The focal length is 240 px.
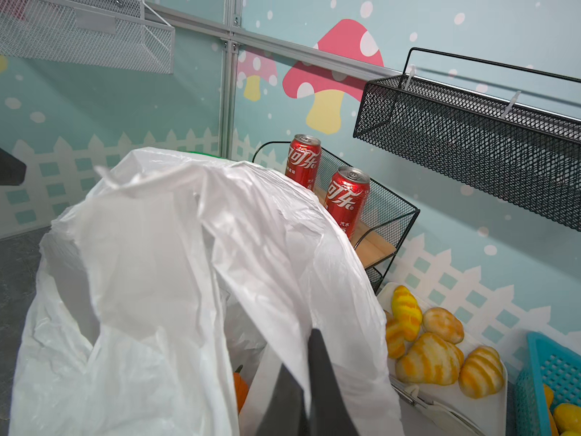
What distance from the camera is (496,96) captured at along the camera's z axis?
15.25 inches

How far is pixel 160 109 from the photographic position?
686 millimetres

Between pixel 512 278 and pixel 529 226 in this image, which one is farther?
pixel 512 278

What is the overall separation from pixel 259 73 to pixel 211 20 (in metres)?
0.169

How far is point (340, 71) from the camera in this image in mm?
513

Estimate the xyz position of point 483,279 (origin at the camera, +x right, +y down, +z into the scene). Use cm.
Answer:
(39.8, 11.9, 47.9)

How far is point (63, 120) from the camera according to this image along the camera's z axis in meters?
0.559

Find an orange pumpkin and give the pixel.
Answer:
[240, 389]

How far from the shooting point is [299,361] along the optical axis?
7.6cm

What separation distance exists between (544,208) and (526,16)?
0.295 meters

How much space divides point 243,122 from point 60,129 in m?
0.444

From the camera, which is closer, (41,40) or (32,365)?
(32,365)

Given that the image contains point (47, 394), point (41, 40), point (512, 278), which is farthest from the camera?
point (512, 278)

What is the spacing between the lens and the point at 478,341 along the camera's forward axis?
0.509m

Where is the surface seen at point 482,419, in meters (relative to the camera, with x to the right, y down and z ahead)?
(0.318, 0.311, 0.393)

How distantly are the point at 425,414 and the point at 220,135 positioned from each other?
86.6cm

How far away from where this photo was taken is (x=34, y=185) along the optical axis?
579 millimetres

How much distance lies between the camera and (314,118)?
63.5cm
